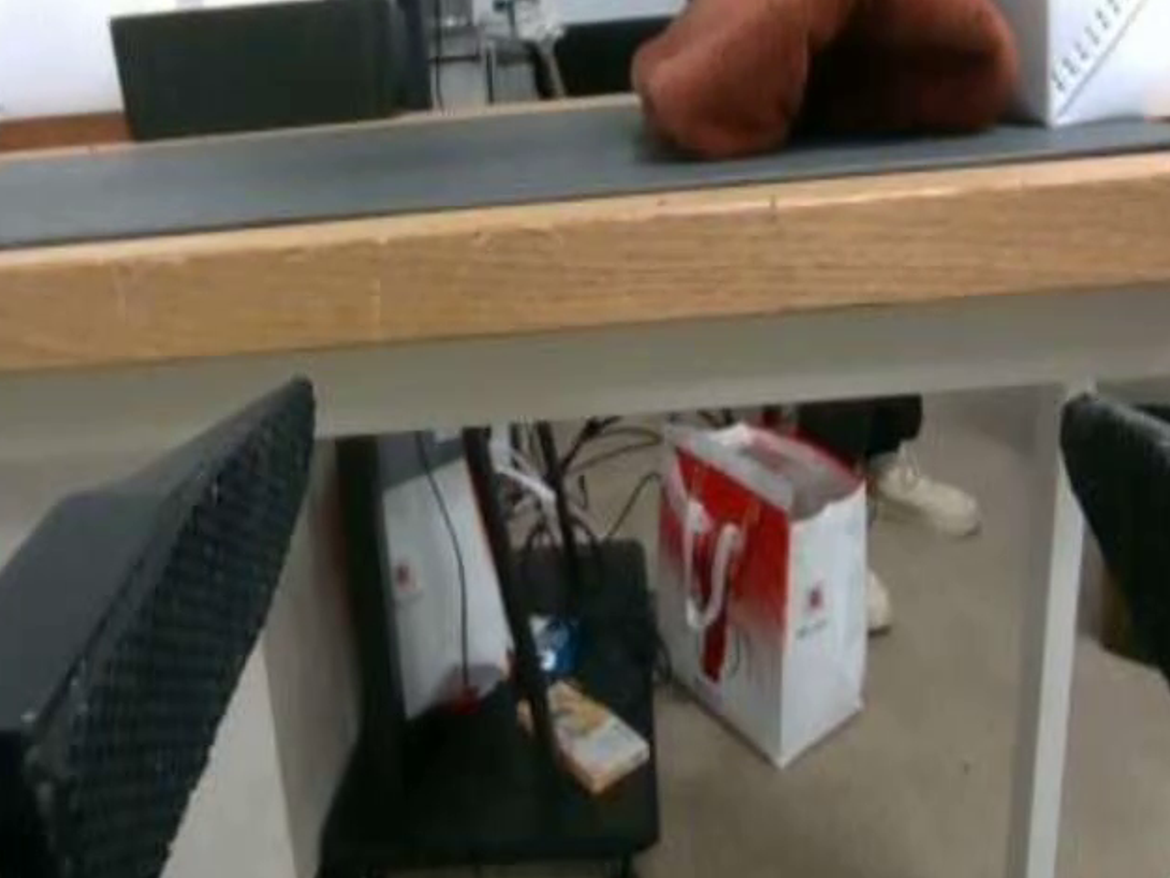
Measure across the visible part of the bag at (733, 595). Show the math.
Real size: about 33.1 cm
Edge pixels: (658, 595), (863, 595)
Apparent size = 863 - 658 = 205 px
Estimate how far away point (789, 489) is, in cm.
131.0
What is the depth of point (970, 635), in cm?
154.7
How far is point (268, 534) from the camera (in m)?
0.109
